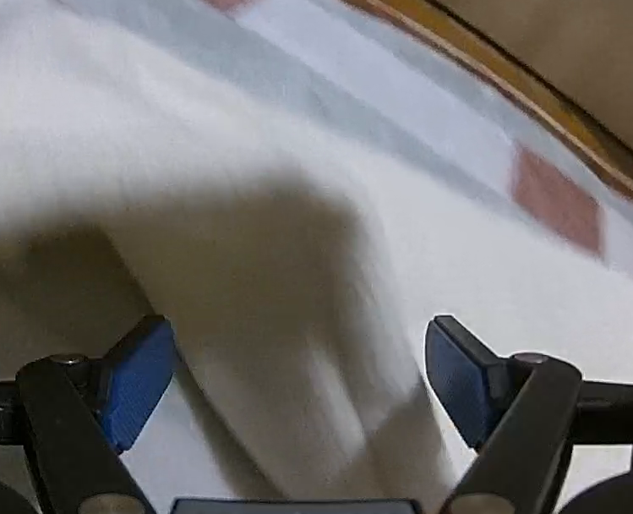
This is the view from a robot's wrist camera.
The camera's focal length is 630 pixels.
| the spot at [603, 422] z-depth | 0.09 metres. |
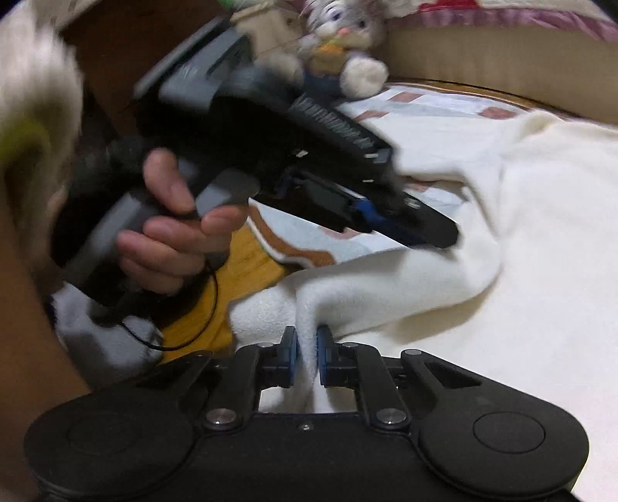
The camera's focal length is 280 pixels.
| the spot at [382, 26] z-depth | 0.59 metres. |
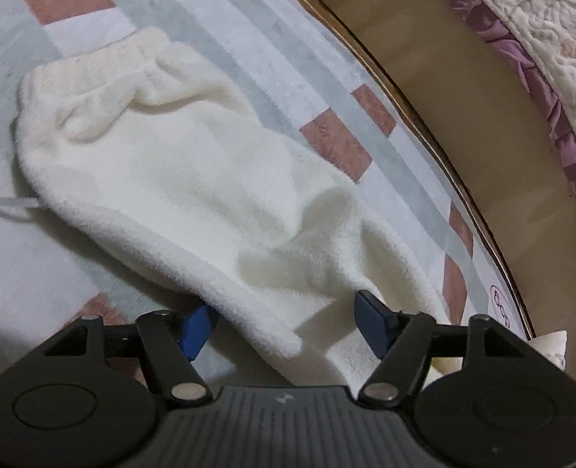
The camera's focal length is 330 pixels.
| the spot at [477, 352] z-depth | 0.07 metres. |
